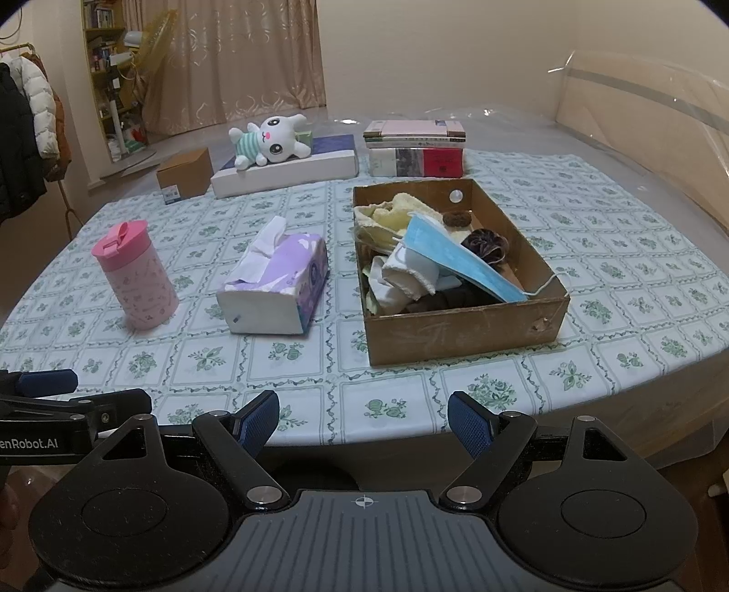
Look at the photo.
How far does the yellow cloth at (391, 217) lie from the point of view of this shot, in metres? About 0.434 metres
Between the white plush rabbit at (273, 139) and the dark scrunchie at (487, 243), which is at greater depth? The white plush rabbit
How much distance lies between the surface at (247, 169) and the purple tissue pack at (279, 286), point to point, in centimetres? About 52.6 centimetres
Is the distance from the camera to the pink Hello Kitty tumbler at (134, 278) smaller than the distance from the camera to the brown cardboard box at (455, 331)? No
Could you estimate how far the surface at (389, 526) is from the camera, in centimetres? About 4.9 centimetres
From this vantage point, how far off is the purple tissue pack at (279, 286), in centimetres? About 34.5 centimetres
